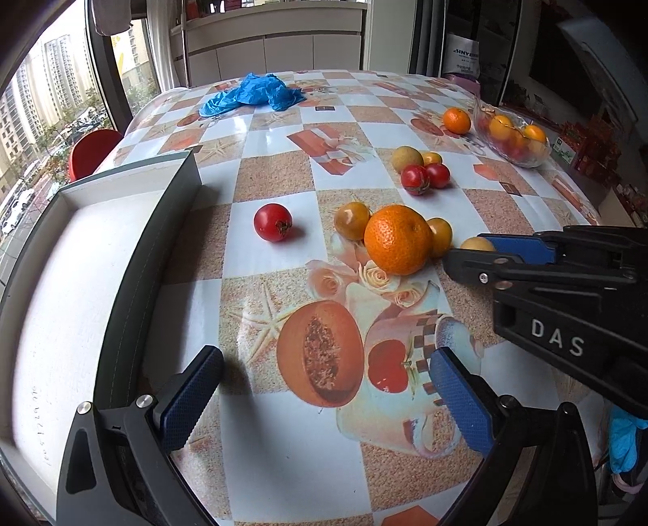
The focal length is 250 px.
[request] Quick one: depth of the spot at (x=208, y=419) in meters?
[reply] 0.094m
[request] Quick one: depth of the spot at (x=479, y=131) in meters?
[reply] 0.240m
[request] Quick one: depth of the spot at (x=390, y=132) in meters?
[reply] 0.239m
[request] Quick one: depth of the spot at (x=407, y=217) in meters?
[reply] 0.118m
